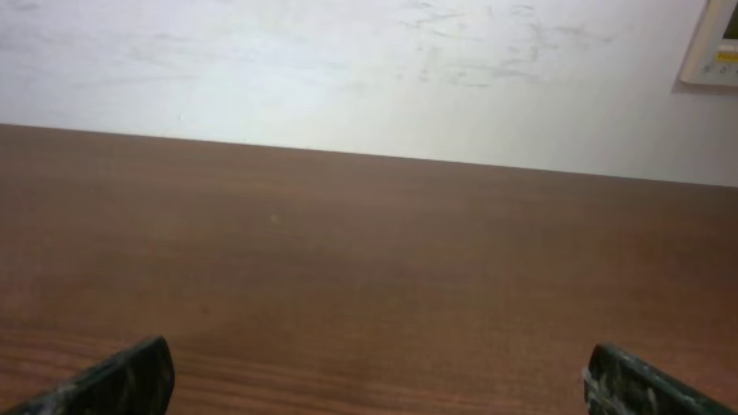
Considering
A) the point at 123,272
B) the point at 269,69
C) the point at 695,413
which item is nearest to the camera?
the point at 695,413

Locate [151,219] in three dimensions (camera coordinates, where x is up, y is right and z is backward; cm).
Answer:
(-1.3, -22.9, -45.4)

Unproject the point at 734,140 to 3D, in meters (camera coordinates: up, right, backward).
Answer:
(0.092, 0.499, -0.555)

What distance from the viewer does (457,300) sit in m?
0.362

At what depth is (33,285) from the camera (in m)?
0.361

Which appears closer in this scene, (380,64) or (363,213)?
(363,213)

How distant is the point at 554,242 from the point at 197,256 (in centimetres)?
36.4

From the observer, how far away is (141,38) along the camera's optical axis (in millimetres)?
586

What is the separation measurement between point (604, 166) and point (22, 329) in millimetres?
671

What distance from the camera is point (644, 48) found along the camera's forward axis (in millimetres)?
517

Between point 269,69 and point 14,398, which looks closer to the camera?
point 14,398

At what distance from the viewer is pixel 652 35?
20.04 inches

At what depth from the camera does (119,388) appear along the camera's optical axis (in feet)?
0.250

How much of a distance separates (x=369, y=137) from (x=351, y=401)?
41.0 cm

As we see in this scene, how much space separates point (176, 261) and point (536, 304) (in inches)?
12.85

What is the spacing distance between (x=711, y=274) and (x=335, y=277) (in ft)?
1.227

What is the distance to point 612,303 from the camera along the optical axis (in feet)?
1.200

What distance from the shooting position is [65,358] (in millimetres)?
297

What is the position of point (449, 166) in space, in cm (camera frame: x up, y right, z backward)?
(5.9, 11.6, -60.8)

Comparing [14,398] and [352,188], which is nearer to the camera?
[14,398]

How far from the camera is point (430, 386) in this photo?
28.6 cm

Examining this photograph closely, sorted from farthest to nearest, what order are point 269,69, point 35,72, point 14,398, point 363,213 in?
1. point 35,72
2. point 269,69
3. point 363,213
4. point 14,398

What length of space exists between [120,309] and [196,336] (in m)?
0.072
